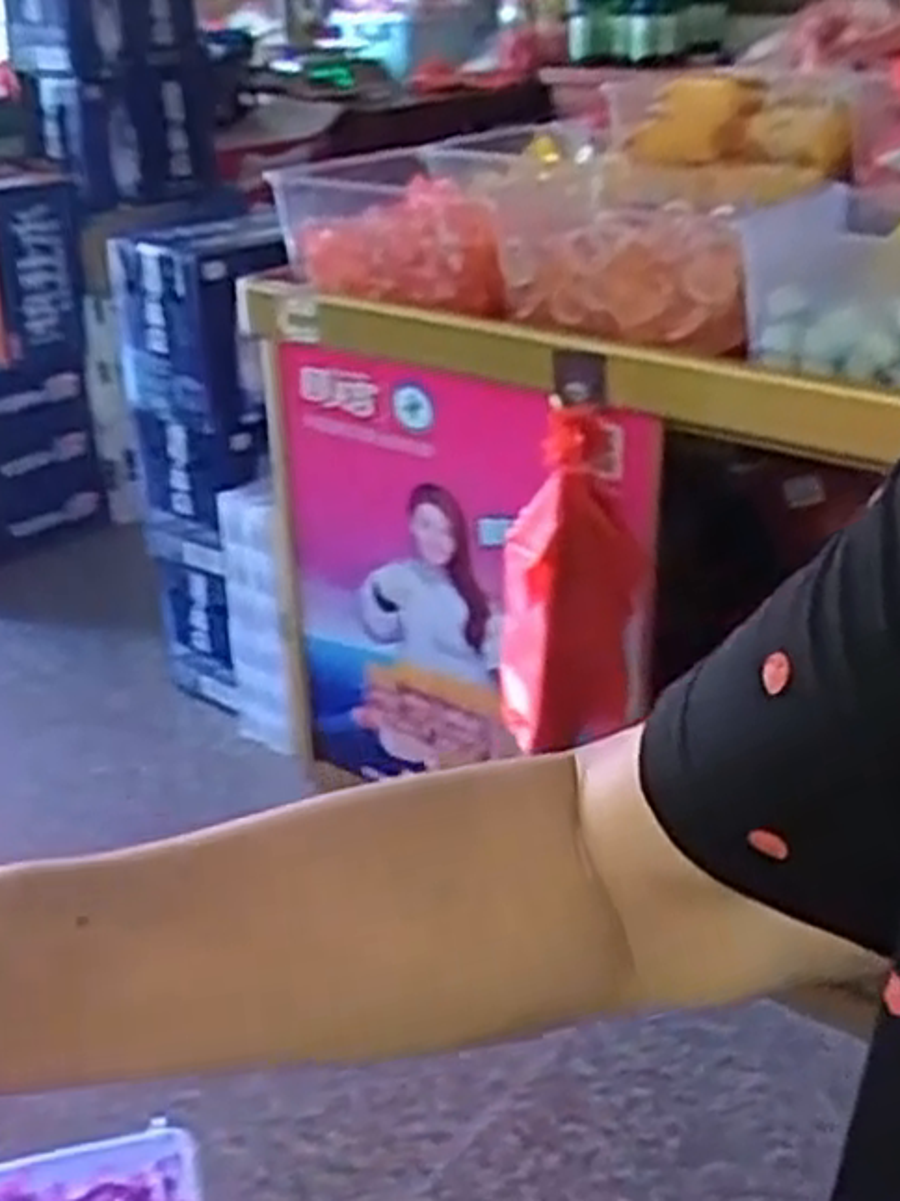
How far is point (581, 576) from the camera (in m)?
1.360
